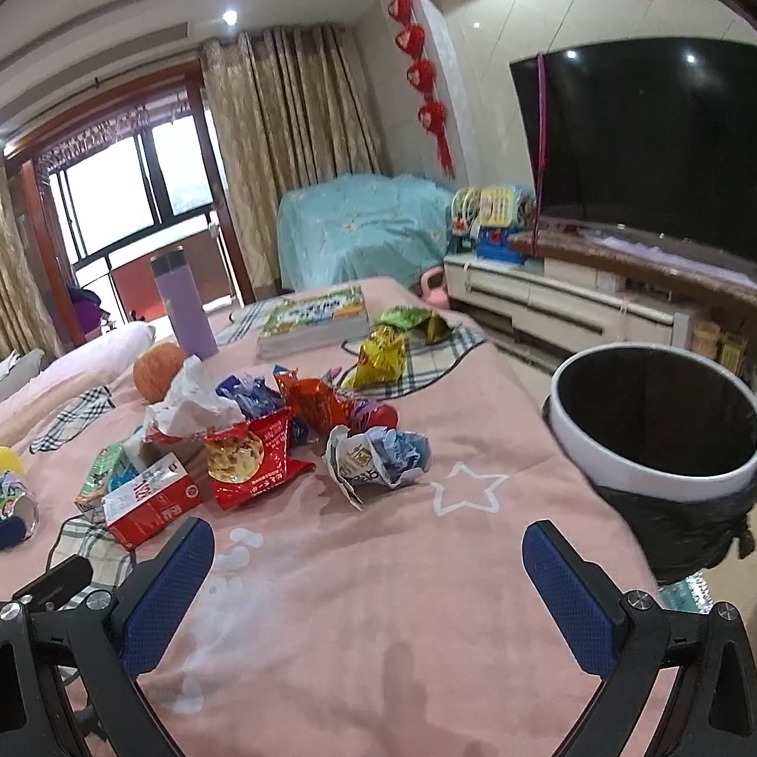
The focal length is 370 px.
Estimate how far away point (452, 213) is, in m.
1.59
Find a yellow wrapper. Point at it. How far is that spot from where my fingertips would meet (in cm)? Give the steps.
Where the fingertips would meet: pixel (369, 516), depth ~ 12.9 cm
Yellow wrapper: pixel (383, 352), depth ~ 35.2 cm
Ahead = object depth - fingertip depth = 35.2 - 12.9 = 22.3 cm
Right of the fingertips ~ 1.5 cm
Down from the fingertips ~ -9.6 cm
Total distance = sqrt(ahead**2 + right**2 + down**2) = sqrt(22.3**2 + 1.5**2 + (-9.6)**2) = 24.3 cm
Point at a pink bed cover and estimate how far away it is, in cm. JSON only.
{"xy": [389, 640], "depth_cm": 16.3}
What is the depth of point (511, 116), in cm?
122.3
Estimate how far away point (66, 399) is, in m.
1.13
